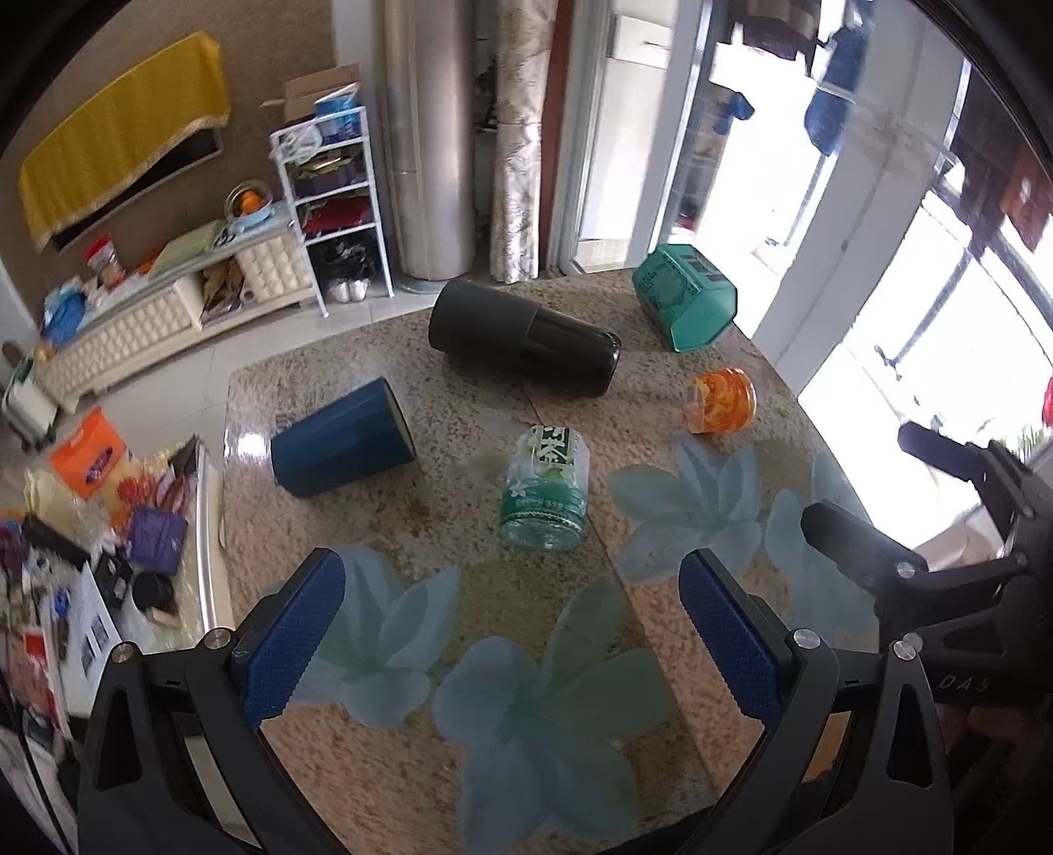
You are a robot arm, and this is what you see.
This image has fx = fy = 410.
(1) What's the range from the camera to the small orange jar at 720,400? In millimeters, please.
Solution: 345 millimeters
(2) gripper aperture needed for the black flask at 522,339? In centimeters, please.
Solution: 7.1 centimeters
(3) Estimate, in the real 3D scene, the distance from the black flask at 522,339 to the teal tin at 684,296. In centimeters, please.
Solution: 18.6 centimeters
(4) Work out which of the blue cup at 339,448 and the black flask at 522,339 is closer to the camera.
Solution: the blue cup
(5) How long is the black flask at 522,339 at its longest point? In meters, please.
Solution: 0.180 meters
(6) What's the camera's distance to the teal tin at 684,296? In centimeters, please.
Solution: 38.6 centimeters
